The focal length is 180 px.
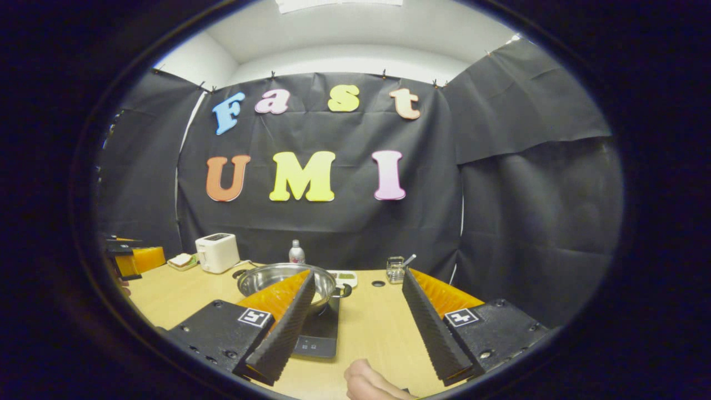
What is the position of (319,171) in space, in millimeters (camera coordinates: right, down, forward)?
(-205, -199, 947)

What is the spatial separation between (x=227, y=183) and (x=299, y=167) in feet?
1.551

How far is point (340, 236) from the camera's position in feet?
3.003

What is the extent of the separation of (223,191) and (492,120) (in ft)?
5.103

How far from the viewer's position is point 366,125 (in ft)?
3.219

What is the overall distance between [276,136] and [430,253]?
3.906ft

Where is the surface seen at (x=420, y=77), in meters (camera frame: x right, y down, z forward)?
(0.523, -1.194, 1.049)

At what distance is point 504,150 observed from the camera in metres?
0.573

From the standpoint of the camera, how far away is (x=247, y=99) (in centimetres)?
90.1

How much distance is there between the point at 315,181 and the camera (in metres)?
0.940

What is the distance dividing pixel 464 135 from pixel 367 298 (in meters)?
1.069

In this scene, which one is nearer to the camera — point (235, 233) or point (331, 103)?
point (235, 233)

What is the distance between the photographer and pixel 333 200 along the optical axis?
93.4cm

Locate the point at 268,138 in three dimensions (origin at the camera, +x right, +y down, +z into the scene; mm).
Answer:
(-533, -450, 910)

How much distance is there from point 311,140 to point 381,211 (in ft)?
1.997

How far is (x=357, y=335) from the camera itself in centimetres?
32.7

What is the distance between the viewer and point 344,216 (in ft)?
3.036

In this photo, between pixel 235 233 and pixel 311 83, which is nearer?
pixel 235 233

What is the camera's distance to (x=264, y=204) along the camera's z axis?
0.895 metres

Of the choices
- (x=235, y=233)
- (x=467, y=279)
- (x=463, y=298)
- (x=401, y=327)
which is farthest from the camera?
(x=235, y=233)

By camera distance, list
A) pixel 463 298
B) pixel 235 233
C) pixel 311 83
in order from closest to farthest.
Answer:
pixel 463 298
pixel 235 233
pixel 311 83

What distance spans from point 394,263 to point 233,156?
1.118m

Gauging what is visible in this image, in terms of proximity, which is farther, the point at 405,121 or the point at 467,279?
the point at 405,121
